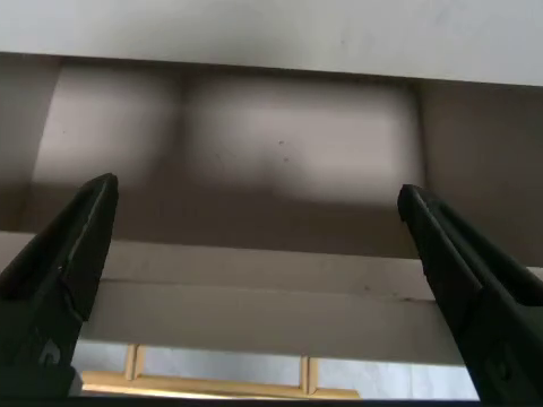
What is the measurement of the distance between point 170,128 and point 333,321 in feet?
0.860

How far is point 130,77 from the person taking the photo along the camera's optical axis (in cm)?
34.0

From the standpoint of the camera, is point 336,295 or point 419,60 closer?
point 336,295

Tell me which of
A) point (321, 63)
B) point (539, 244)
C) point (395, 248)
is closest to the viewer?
point (321, 63)

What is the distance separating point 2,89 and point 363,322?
0.284 metres

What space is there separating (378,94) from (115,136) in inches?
9.84

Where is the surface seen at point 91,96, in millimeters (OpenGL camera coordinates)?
(-168, 100, -328)

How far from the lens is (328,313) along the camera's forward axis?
116mm

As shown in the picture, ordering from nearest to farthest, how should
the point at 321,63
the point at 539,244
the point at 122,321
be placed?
the point at 122,321 → the point at 321,63 → the point at 539,244

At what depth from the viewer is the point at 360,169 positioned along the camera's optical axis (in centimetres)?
33.8

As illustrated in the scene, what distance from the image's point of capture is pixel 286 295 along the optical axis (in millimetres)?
118

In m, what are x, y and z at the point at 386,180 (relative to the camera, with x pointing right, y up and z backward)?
(0.100, 0.021, -0.339)

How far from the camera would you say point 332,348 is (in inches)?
4.48

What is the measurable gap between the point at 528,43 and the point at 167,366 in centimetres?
26.8

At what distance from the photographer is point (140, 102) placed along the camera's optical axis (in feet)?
1.091

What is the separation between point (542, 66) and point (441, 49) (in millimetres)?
49

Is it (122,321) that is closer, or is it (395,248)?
(122,321)

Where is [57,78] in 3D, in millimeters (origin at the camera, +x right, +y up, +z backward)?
(-200, 117, -325)

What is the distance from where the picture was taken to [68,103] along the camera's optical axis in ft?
1.058

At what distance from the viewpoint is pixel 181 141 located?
32.6cm

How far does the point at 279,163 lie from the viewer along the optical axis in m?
0.330

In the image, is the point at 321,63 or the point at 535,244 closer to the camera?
the point at 321,63

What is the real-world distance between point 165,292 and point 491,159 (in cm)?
23.9
